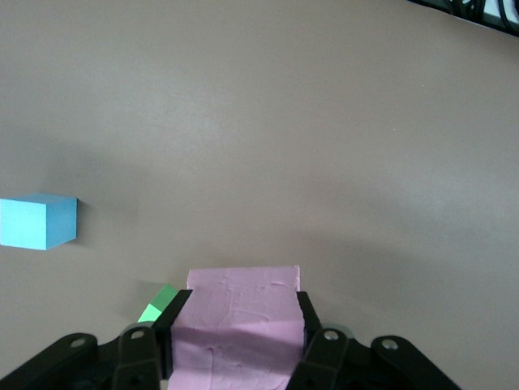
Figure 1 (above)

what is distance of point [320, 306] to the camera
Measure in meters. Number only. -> 0.444
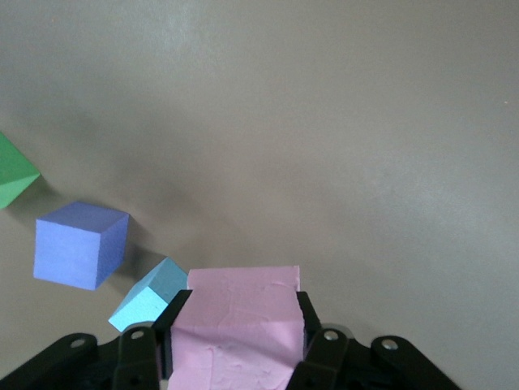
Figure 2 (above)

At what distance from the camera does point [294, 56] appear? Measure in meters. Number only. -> 0.292
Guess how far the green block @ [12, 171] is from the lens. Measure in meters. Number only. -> 0.302
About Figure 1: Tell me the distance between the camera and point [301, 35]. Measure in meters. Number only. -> 0.398
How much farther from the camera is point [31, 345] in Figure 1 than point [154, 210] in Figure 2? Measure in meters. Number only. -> 0.136
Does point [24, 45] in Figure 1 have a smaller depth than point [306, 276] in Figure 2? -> no
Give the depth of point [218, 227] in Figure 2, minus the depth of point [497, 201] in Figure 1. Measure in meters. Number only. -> -0.073
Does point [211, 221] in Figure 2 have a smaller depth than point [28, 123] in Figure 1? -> yes
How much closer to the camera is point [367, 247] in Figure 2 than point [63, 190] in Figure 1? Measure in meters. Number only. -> 0.097
